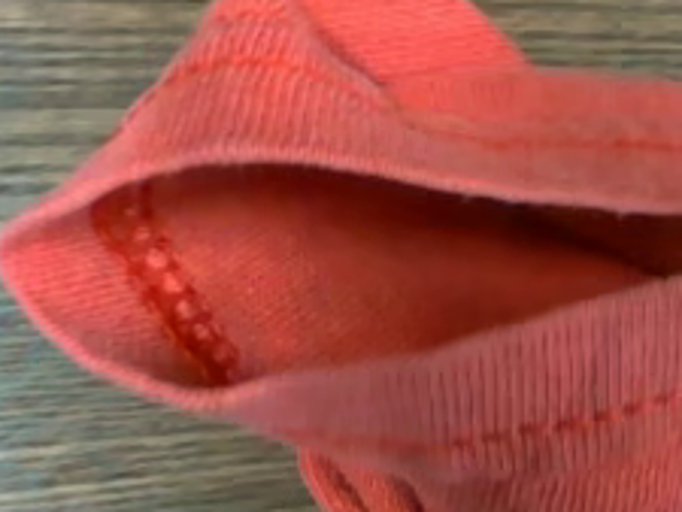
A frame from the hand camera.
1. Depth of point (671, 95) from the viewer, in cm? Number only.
10.5
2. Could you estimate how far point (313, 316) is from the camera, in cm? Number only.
9.8
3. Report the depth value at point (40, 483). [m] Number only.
0.099
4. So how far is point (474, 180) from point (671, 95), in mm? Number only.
27
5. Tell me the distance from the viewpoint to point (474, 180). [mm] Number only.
95
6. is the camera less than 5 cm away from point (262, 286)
No
